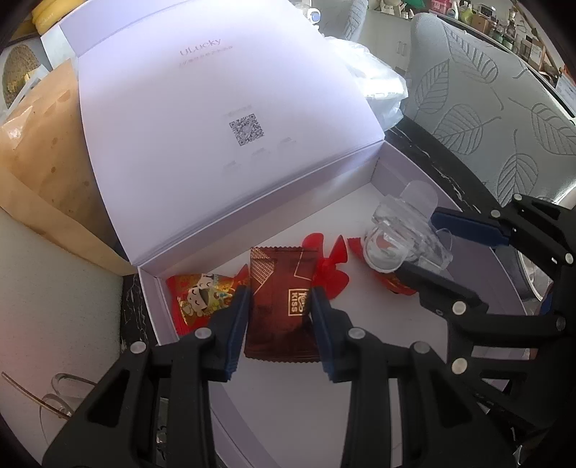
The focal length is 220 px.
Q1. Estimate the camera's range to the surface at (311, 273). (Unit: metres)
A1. 0.12 metres

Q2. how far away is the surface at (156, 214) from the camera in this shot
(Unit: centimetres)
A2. 13 centimetres

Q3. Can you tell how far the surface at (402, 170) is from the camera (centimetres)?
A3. 17 centimetres

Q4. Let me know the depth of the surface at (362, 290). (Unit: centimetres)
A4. 16 centimetres

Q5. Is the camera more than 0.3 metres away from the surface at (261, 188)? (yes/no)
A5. no

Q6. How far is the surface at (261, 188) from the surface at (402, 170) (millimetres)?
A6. 122 millimetres

